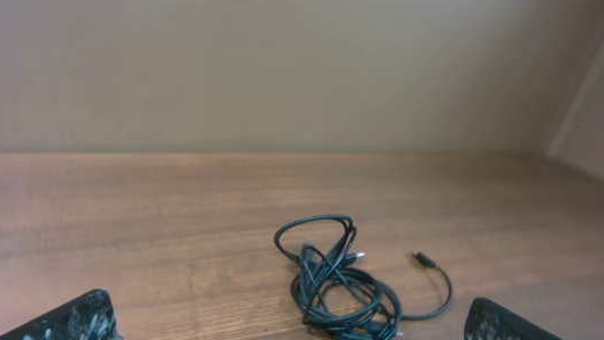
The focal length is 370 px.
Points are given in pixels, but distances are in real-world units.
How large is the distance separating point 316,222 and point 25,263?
319 mm

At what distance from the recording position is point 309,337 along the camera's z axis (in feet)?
1.038

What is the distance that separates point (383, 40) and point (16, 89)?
0.582 metres

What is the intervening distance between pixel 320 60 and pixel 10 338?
630 millimetres

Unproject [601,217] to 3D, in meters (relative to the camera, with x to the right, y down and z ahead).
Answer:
(0.534, 0.085, 0.659)

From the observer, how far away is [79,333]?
0.257ft

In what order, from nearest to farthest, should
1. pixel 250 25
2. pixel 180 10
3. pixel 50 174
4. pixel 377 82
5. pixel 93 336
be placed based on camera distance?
pixel 93 336, pixel 50 174, pixel 180 10, pixel 250 25, pixel 377 82

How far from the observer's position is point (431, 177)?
70.0 centimetres

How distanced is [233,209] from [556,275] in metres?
0.425

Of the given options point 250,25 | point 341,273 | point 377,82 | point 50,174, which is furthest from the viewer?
point 377,82

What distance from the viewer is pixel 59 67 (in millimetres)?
508

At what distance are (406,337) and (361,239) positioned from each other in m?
0.151

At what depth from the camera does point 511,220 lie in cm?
59.0

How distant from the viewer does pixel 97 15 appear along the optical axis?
0.497m

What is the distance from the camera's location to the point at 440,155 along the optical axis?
2.715ft

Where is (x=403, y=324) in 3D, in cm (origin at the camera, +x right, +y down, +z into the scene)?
(9.7, 14.8, 34.9)

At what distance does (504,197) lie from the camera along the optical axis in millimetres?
672

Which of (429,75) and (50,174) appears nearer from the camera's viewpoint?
(50,174)

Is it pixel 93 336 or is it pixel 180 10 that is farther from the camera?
pixel 180 10

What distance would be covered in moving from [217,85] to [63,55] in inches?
8.54

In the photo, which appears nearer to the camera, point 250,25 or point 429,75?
point 250,25

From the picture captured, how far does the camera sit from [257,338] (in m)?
0.307

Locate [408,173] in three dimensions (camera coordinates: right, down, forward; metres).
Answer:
(0.201, 0.007, 0.699)
